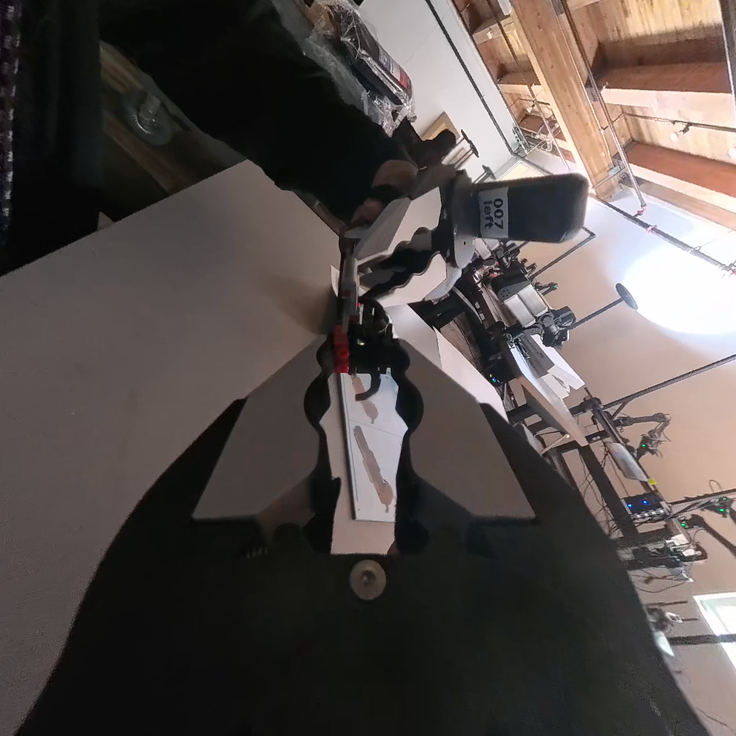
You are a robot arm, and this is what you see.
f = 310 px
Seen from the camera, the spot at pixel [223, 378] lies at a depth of 0.24 meters.
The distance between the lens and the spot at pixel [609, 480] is 2.83 meters.
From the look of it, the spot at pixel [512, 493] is 0.07 meters from the camera.
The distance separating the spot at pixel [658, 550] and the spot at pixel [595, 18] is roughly 5.95 meters.
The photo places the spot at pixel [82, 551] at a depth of 0.14 meters.
